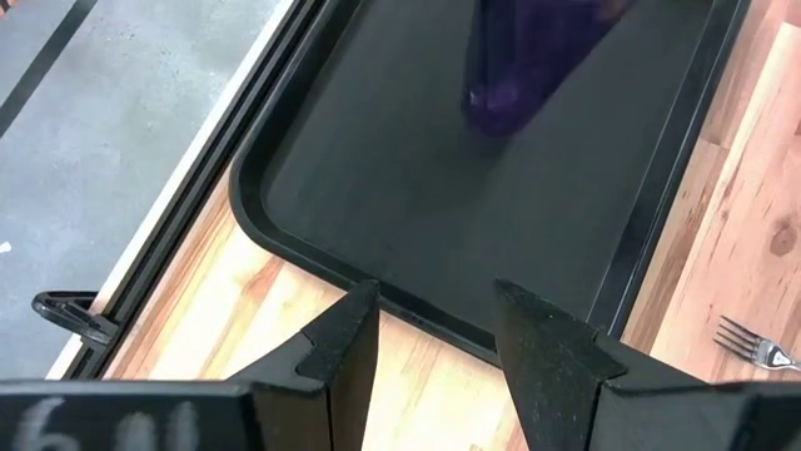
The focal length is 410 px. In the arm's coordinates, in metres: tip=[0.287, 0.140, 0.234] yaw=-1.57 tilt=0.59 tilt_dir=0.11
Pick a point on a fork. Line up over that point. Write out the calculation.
Fork: at (760, 351)
Going straight down, the gripper lands at: (438, 319)
Offset right in the picture ≈ 0.263 m
Offset up in the picture ≈ -0.027 m
Picture right, in the arm's axes = (cos(yaw), sin(yaw)) = (cos(-1.57), sin(-1.57)) = (0.001, -1.000)
Picture up, in the arm's axes = (-sin(yaw), cos(yaw)) = (1.000, 0.001)
Move = offset right × picture right + offset up × picture up = 0.263 × (0.001, -1.000) + (-0.027) × (1.000, 0.001) = (-0.027, -0.263) m
Goal = tip + move = (0.287, 0.140) + (-0.027, -0.263) = (0.260, -0.123) m
Distance to move = √((-0.027)² + (-0.263)²) = 0.264 m
Already lined up (within 0.02 m)? 0.264 ≥ 0.02, so no
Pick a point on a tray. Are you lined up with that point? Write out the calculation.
Tray: at (391, 198)
Going straight down, the gripper lands at: (438, 319)
Offset right in the picture ≈ -0.041 m
Offset up in the picture ≈ 0.107 m
Picture right, in the arm's axes = (cos(yaw), sin(yaw)) = (cos(-1.57), sin(-1.57)) = (0.001, -1.000)
Picture up, in the arm's axes = (-sin(yaw), cos(yaw)) = (1.000, 0.001)
Move = offset right × picture right + offset up × picture up = -0.041 × (0.001, -1.000) + 0.107 × (1.000, 0.001) = (0.107, 0.041) m
Goal = tip + move = (0.287, 0.140) + (0.107, 0.041) = (0.394, 0.181) m
Distance to move = √(0.107² + 0.041²) = 0.115 m
Lined up (within 0.02 m)? 0.115 ≥ 0.02, so no
